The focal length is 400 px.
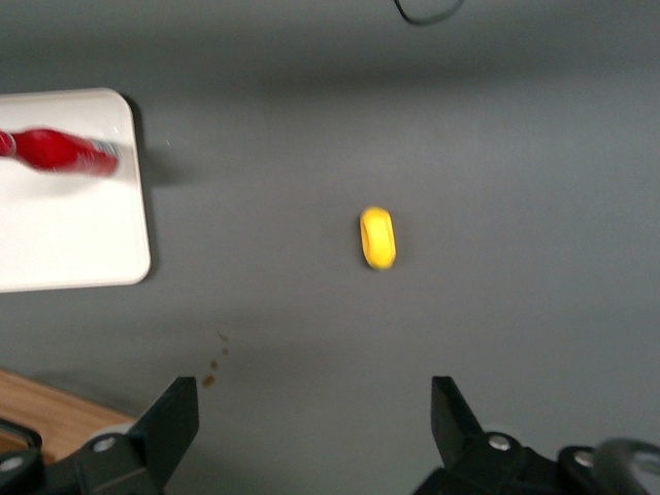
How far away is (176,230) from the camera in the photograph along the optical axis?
566 mm

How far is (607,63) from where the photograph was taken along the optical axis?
53.9 cm

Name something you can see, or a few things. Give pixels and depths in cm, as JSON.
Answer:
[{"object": "worktop", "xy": [495, 124], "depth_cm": 54.8}]

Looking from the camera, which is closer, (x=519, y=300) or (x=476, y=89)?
(x=476, y=89)

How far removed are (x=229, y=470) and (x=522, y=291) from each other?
0.52m

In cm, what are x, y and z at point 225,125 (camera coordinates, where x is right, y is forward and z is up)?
(-15.1, 54.6, 16.9)

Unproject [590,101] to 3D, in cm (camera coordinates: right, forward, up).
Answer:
(35.4, 54.5, 20.3)

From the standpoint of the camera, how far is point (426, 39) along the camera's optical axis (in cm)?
53.3

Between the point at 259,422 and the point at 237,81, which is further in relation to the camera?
the point at 259,422

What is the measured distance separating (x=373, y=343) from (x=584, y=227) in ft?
1.14

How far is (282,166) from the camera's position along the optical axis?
554mm

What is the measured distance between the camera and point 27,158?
410 mm

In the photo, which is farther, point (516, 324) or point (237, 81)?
point (516, 324)

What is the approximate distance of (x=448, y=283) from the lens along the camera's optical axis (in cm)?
57.7

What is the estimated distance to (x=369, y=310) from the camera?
58.2cm

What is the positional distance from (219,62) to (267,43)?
0.07 meters

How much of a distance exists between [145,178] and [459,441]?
0.56m

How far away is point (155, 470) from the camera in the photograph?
0.11 metres
